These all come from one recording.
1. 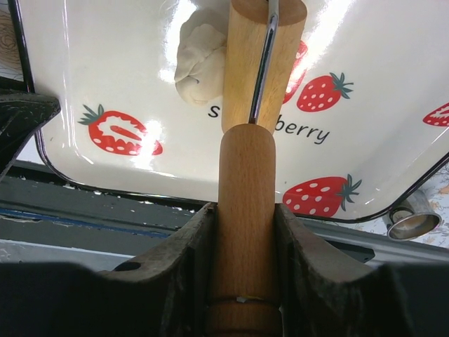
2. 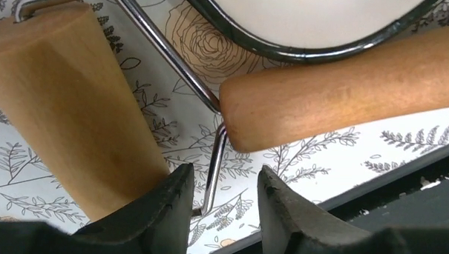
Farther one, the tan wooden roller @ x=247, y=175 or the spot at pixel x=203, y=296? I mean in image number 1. the tan wooden roller @ x=247, y=175
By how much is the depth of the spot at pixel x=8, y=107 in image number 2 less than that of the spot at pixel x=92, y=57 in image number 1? 11.1 cm
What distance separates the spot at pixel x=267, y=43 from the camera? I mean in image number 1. about 15.4 cm
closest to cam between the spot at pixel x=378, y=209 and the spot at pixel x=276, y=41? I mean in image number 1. the spot at pixel x=276, y=41
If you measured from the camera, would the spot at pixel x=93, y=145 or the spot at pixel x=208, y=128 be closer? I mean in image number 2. the spot at pixel x=93, y=145
